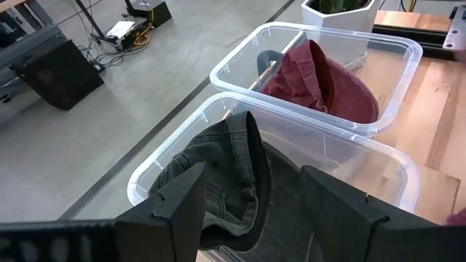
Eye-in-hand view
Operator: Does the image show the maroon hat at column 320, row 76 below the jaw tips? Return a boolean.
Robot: False.
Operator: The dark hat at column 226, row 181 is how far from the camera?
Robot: About 32.7 cm.
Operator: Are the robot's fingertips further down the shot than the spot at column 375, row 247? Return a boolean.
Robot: False.
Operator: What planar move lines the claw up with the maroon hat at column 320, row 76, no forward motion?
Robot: Right: 12.5 cm; up: 1.2 cm.
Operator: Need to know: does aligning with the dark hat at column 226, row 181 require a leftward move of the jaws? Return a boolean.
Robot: True
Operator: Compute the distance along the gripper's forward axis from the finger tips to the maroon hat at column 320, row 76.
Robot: About 28.9 cm.
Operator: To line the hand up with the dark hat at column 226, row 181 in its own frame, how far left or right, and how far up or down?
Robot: Left: 2.2 cm; down: 11.9 cm.
